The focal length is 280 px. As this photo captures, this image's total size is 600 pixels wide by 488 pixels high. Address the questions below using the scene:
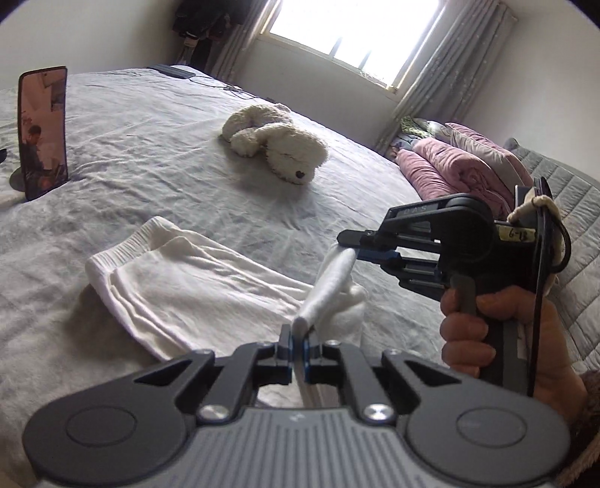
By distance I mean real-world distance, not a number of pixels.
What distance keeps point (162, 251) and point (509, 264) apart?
294 mm

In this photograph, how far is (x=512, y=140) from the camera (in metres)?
1.264

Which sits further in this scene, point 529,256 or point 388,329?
point 388,329

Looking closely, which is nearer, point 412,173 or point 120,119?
point 120,119

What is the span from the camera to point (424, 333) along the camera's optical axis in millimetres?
365

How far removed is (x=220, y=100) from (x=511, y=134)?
1.855 meters

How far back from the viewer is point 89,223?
9.45 inches

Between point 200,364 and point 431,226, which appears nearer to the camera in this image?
point 200,364

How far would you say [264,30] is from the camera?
6.192 feet

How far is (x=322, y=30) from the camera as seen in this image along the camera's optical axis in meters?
1.921

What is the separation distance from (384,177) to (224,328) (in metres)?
1.004

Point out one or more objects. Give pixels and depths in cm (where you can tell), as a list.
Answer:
- bright window (352,30)
- phone (43,131)
- grey bedsheet (150,157): 38.9 cm
- cream plush dog (277,142): 52.6 cm
- white garment (195,289): 23.4 cm

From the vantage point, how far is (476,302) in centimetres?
16.2

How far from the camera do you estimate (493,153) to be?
0.873 meters

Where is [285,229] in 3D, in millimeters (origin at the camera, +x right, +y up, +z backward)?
(-16, 50, -403)

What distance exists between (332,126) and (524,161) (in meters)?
1.686

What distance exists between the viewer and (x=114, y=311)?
6.99 inches

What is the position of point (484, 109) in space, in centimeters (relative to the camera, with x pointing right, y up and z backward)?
(162.5, 133.4, -173.5)
